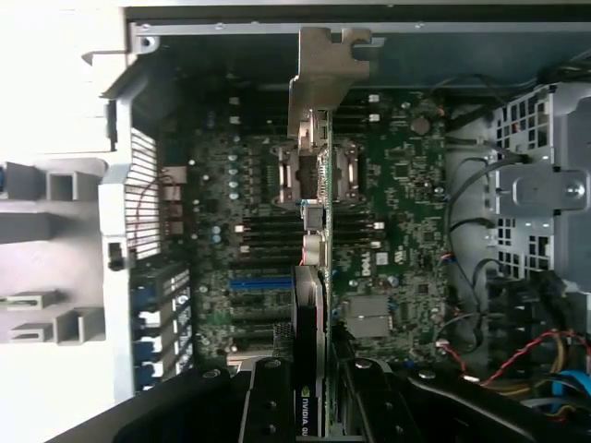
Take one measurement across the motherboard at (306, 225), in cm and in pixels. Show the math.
Real span ≈ 29.6 cm
Edge pixels: (171, 230), (442, 221)
Span in pixels = √((442 − 171)² + (230 − 221)²) = 271 px
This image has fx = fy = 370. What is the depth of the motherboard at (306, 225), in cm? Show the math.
Distance from the camera = focal length × real span / span in pixels = 370 × 29.6 / 271 = 40.4 cm
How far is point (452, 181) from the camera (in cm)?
41.0
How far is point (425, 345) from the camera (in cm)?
41.0
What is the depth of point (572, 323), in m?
0.325
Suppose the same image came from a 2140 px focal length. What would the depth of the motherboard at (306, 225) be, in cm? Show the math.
Distance from the camera = focal length × real span / span in pixels = 2140 × 29.6 / 271 = 233.7 cm
